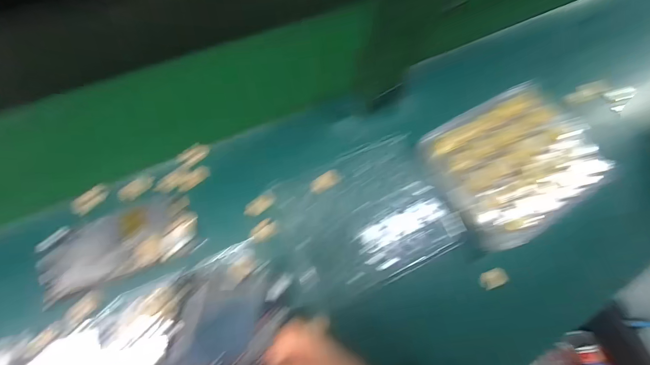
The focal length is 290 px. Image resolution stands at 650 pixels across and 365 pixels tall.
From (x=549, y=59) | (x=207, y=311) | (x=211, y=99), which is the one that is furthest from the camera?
(x=549, y=59)

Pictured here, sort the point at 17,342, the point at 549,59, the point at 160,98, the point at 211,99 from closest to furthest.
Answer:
the point at 17,342 → the point at 160,98 → the point at 211,99 → the point at 549,59

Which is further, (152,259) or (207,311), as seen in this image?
(152,259)

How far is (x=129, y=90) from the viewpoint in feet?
1.398

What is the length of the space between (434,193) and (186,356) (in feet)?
0.920

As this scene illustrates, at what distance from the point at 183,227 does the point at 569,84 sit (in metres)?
1.661

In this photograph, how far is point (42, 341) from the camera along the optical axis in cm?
25.3

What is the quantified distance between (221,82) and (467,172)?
1.452 ft

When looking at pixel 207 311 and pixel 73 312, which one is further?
pixel 73 312

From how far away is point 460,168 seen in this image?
0.325 meters

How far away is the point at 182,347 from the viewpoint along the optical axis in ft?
0.524

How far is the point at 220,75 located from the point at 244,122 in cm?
9.3

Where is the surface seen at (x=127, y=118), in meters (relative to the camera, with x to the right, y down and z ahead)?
(-0.295, -0.096, 0.431)

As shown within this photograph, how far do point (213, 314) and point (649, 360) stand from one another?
2.209 ft

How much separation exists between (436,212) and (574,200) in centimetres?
14.1

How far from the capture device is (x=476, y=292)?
317mm

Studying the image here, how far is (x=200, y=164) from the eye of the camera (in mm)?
323

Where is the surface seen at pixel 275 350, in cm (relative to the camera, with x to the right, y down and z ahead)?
(-3.3, 11.2, 19.1)

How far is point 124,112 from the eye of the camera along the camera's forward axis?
42.9 cm

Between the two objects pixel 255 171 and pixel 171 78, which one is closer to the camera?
pixel 255 171

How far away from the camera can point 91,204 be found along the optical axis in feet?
0.961

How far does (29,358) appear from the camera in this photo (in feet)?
0.816

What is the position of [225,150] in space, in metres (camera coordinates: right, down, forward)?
(-0.119, -0.039, 0.346)
